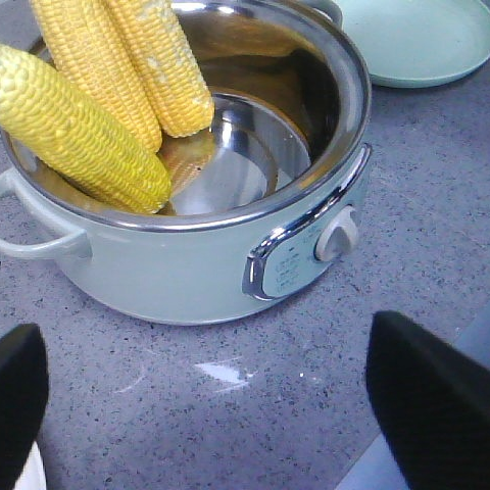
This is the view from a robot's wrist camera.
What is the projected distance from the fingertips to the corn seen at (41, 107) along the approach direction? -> 6.5 inches
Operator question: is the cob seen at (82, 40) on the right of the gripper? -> no
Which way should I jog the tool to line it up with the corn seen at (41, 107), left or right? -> left
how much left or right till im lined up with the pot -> right 1.3 inches
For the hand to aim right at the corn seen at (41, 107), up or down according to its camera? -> up
